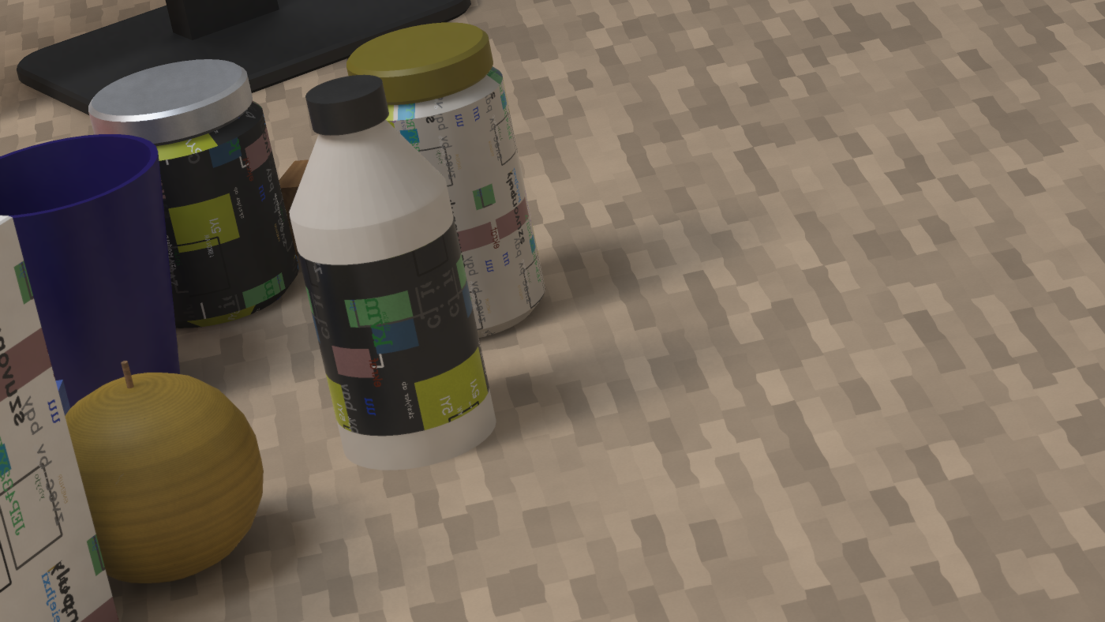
which of the spot at pixel [438, 65] and the spot at pixel [45, 58] does the camera see from farther away
=> The spot at pixel [45, 58].
Find the distance between the bottle at pixel [387, 287] and the camera.
=> ~1.29 metres.
How much distance separates the camera from the spot at pixel [11, 582]?
=> ~1.19 metres.
I want the one farther from the camera, the cup at pixel [95, 255] or the spot at pixel [904, 93].
=> The spot at pixel [904, 93].
So how far away from us is the jar at pixel [208, 185] in this picture?
=> ~1.47 metres.
Distance of the spot at pixel [259, 353] from the lens?
=> ~1.46 metres.
How far apart, point to point, are the spot at pixel [11, 582] and the bottle at pixel [387, 287]?
=> ~0.20 metres.
